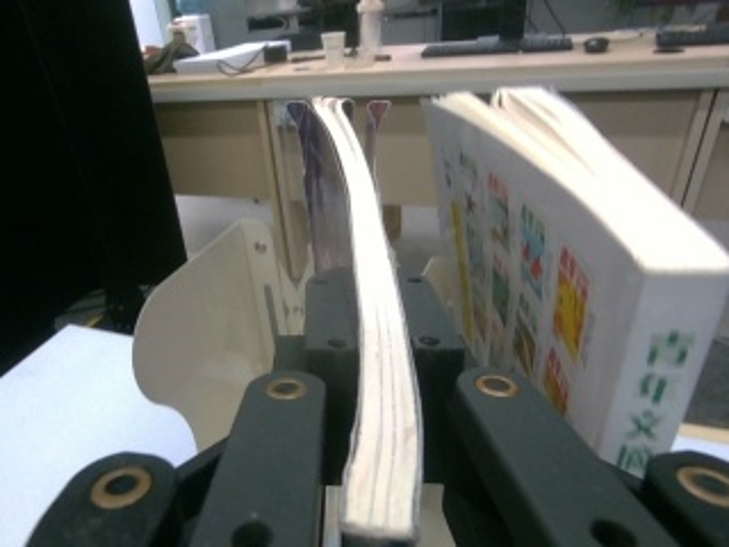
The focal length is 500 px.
**Is it the case that the surface at (174, 358) is closer to the camera than the book seen at (547, 283)? Reply YES or NO.**
NO

**What's the z-distance of the surface at (78, 181) from the camera? A rough figure will do.**
The camera is 132 cm from the surface at (78, 181).

**Which sits further from the lens, the surface at (5, 445) or the surface at (711, 28)?**
Probably the surface at (711, 28).

**If I'm looking through this camera, how far away is the surface at (527, 295)? A rough figure will do.**
Depth: 19 cm.

**How far away from the viewer does the surface at (310, 447) sit? A rough figure will do.**
The surface at (310, 447) sits about 6 cm away.

**Check whether the distance from the camera to the surface at (527, 281) is below 10 cm. Reply YES or NO.**
NO

**Estimate, in the real 3D scene, the distance from the surface at (78, 181) to the surface at (711, 28). A rough figure will do.**
Close to 183 cm.

